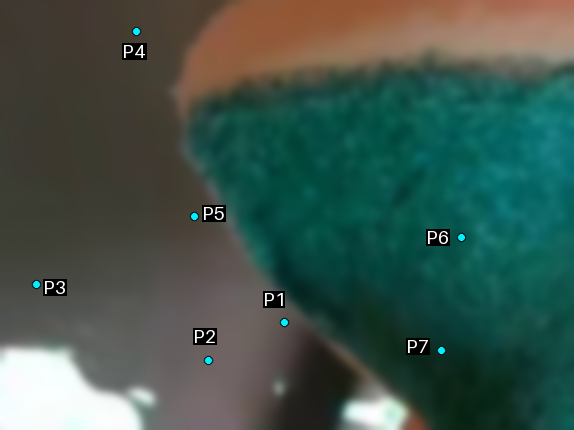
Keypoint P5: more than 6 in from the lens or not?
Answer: yes
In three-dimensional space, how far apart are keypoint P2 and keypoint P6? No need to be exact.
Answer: 6 in
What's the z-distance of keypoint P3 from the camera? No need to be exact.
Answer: 8 in
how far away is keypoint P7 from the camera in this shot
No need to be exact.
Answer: 3 in
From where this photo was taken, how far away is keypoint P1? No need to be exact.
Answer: 8 in
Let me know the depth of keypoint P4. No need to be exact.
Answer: 7 in
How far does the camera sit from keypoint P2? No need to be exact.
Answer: 8 in
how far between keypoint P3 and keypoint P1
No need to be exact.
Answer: 2 in
